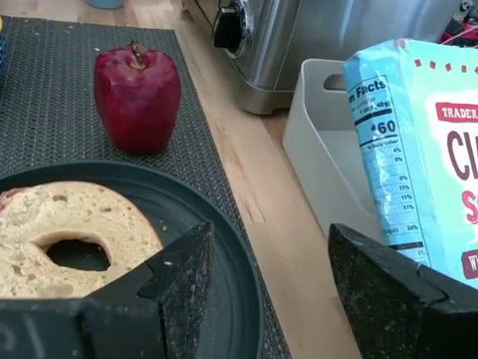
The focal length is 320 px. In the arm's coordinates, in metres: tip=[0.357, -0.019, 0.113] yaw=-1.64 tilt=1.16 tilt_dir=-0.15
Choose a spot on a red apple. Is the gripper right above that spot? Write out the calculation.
Red apple: pixel (135, 80)
Spot straight below the gripper: (227, 339)
Offset right in the image ≈ -0.080 m
Offset up in the image ≈ 0.139 m
Image right, in the arm's axes = (cos(yaw), sin(yaw)) = (cos(-1.64), sin(-1.64)) = (-0.069, -0.998)
Image up, in the arm's axes = (-sin(yaw), cos(yaw)) = (0.998, -0.069)
Move = offset right × image right + offset up × image up = -0.080 × (-0.069, -0.998) + 0.139 × (0.998, -0.069) = (0.144, 0.070) m
Goal = tip + move = (0.357, -0.019) + (0.144, 0.070) = (0.501, 0.051) m
Length of the move = √(0.144² + 0.070²) = 0.160 m
Lined up (within 0.02 m)? 0.160 ≥ 0.02, so no
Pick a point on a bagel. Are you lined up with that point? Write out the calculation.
Bagel: pixel (41, 214)
Spot straight below the gripper: (227, 339)
Offset right in the image ≈ -0.116 m
Offset up in the image ≈ 0.053 m
Image right, in the arm's axes = (cos(yaw), sin(yaw)) = (cos(-1.64), sin(-1.64)) = (-0.069, -0.998)
Image up, in the arm's axes = (-sin(yaw), cos(yaw)) = (0.998, -0.069)
Move = offset right × image right + offset up × image up = -0.116 × (-0.069, -0.998) + 0.053 × (0.998, -0.069) = (0.061, 0.112) m
Goal = tip + move = (0.357, -0.019) + (0.061, 0.112) = (0.418, 0.093) m
Length of the move = √(0.061² + 0.112²) = 0.128 m
Lined up (within 0.02 m)? 0.128 ≥ 0.02, so no
